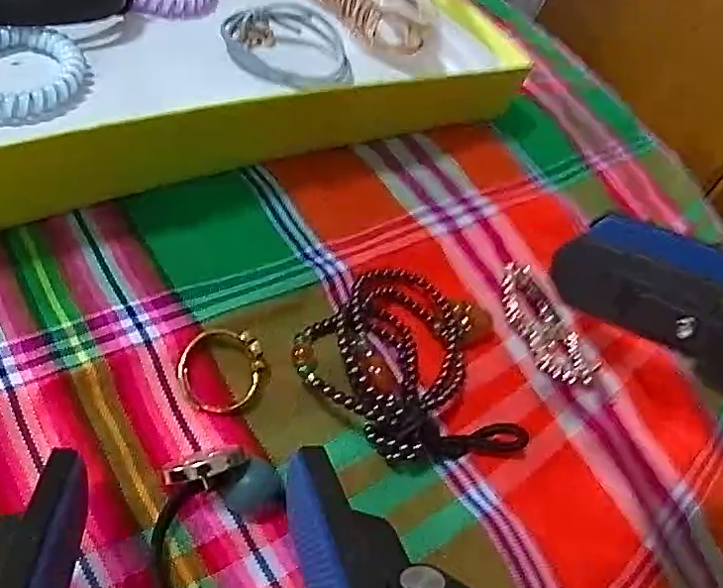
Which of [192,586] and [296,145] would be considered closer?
[192,586]

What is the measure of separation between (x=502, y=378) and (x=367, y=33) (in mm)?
168

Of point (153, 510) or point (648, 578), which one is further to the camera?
point (648, 578)

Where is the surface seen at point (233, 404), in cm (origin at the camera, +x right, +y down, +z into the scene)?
(-3.2, 2.8, 14.9)

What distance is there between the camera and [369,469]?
15.4 cm

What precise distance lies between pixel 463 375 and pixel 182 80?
0.14 m

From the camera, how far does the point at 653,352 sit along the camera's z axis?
23.7 cm

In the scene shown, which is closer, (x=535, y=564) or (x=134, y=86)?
(x=535, y=564)

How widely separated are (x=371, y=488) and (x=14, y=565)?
97 millimetres

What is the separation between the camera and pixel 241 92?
22.0 cm

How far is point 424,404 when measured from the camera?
0.541ft

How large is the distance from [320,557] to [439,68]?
0.26 metres

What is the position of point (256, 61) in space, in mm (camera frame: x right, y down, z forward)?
(-38, -91, 226)

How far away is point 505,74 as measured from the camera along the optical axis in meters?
0.26

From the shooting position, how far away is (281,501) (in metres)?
0.14

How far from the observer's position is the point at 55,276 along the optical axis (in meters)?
0.15

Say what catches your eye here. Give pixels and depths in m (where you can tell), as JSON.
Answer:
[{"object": "yellow-green tray", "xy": [194, 162], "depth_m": 0.177}, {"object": "black cord pendant", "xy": [214, 479]}, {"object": "blue coil tie", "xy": [13, 74]}, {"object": "gold ring", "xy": [224, 370]}, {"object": "rhinestone clip", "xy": [546, 320], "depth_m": 0.216}, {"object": "dark bead bracelet", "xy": [392, 360]}]

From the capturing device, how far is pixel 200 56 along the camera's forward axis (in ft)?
0.74
